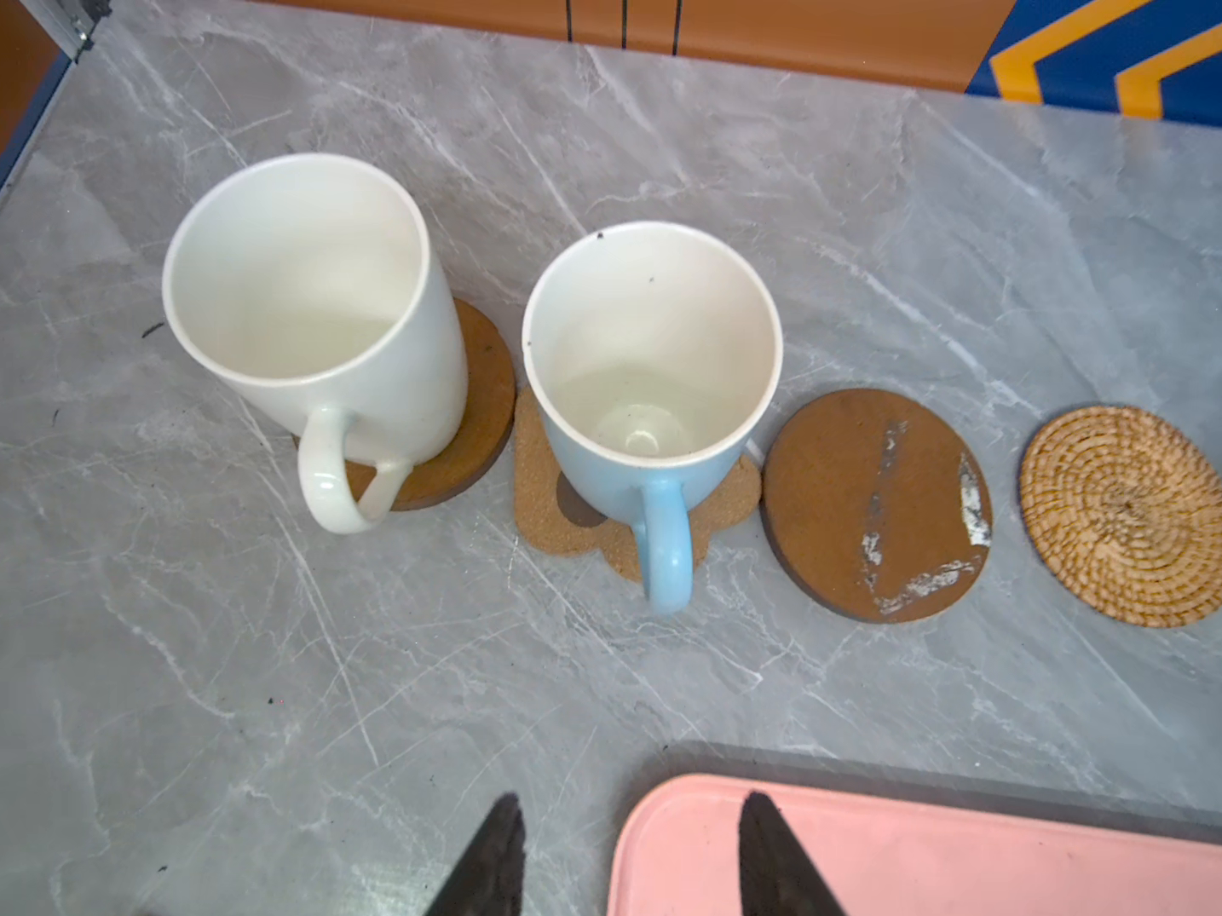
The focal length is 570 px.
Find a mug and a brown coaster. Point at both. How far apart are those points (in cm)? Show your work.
Mug: at (304, 285), depth ≈ 22.5 cm
Brown coaster: at (878, 520), depth ≈ 27.1 cm
Difference across the image ≈ 25.9 cm
Depth difference = 27.1 - 22.5 = 4.6 cm
Total distance = √(difference across the image² + depth difference²) = √(25.9² + 4.6²) = 26.3 cm
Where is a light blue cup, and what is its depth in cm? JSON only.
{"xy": [650, 321], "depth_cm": 23.0}
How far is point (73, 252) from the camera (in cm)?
31.3
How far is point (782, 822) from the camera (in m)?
0.084
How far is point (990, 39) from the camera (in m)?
0.367
